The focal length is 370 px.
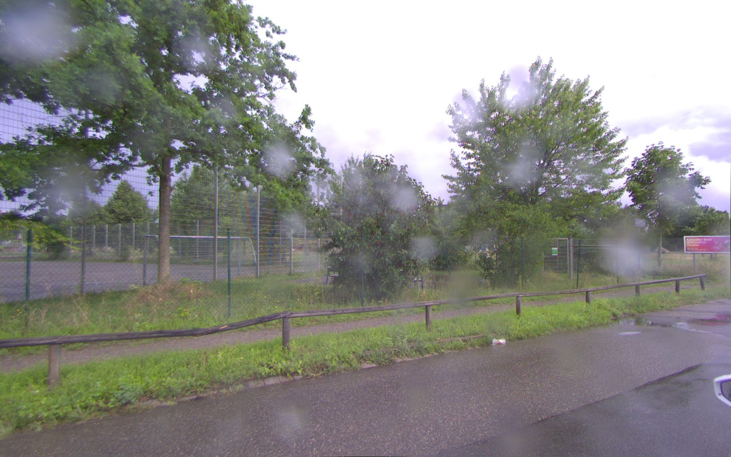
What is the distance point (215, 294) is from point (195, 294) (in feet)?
1.99

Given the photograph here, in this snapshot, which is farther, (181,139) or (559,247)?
(559,247)

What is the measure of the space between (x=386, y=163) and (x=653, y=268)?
57.1ft

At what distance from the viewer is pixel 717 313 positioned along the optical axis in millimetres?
18249

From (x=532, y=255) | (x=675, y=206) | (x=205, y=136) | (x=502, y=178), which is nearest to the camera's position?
(x=205, y=136)

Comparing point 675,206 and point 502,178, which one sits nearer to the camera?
point 502,178

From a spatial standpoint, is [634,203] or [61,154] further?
[634,203]

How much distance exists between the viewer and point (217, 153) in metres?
11.4

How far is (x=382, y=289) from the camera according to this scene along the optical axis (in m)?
9.85

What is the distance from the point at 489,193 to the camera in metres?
17.0

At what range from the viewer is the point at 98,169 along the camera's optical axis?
10.6 m

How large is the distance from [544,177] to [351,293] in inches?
434

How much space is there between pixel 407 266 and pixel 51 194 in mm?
8465

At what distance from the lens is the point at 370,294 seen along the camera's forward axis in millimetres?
10063

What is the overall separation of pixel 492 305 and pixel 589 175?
935 centimetres

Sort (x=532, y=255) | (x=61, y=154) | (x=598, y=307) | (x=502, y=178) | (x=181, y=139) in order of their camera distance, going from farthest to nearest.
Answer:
(x=502, y=178) > (x=532, y=255) > (x=181, y=139) > (x=598, y=307) > (x=61, y=154)

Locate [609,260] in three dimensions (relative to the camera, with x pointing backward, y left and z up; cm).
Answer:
(-2058, -1323, -153)

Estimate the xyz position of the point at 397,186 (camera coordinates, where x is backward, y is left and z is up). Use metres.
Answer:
(-10.88, -0.86, 1.24)

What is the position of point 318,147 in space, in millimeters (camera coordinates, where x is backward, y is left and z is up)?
(-13317, 1761, 2864)

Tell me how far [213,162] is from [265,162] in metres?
2.67

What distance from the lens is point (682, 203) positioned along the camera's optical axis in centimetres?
2124

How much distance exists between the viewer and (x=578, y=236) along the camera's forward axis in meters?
22.5

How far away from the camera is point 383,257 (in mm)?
9628
